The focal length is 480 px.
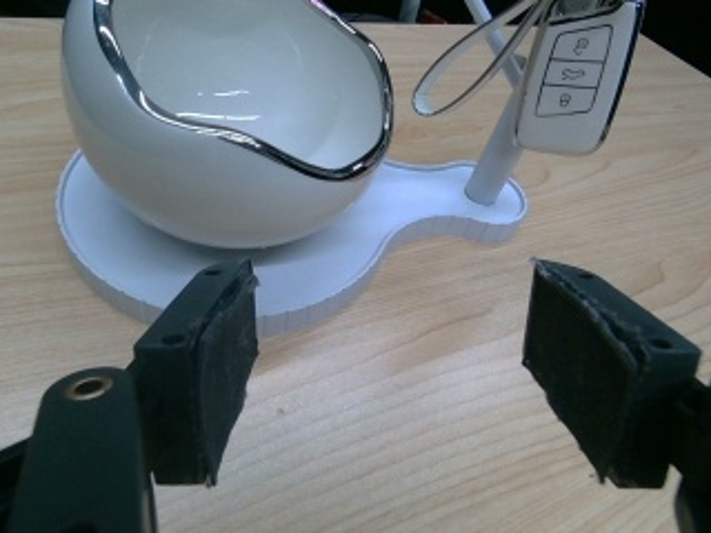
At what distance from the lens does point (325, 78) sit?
249 millimetres

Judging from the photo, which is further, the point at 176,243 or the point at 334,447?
the point at 176,243

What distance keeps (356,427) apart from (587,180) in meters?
0.265

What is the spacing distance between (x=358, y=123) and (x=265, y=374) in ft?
0.429

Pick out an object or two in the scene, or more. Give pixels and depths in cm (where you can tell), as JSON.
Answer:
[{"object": "car key", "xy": [574, 76], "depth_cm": 20.4}, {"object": "bowl", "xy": [212, 123]}]

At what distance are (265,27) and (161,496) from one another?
0.700ft

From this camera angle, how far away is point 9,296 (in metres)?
0.203

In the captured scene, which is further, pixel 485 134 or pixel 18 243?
pixel 485 134

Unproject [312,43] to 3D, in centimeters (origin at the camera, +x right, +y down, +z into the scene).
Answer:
(-2.2, -11.2, 24.0)

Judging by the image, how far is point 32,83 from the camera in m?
0.302

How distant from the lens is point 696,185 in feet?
1.249

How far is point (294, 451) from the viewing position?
0.606 feet

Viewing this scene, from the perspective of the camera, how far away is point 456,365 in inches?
8.88

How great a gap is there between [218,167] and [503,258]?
17.9 centimetres

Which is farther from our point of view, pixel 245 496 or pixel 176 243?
pixel 176 243

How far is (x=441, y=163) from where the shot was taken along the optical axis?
333 millimetres

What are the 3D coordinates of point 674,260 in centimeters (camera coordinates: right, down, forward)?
(20.4, -0.4, 31.1)

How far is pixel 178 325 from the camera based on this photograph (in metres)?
0.074
